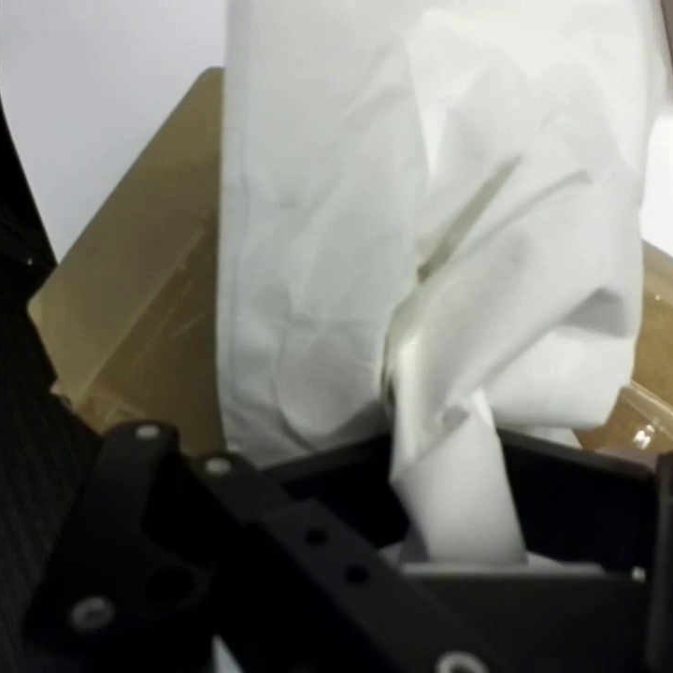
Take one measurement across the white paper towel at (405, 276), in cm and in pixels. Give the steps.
Actual size ~ 8.2 cm
Opposite edges: (218, 271), (642, 284)
Size in pixels = sqrt((642 - 218)**2 + (284 - 271)**2) = 424 px
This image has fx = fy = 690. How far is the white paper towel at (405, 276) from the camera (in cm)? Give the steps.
Distance from the camera = focal length * actual size / size in pixels = 690 * 8.2 / 424 = 13.3 cm
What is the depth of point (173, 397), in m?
0.19
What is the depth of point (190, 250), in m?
0.19
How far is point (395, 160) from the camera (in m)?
0.12
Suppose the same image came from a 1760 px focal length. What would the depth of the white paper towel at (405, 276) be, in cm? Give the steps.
Distance from the camera = focal length * actual size / size in pixels = 1760 * 8.2 / 424 = 34.0 cm
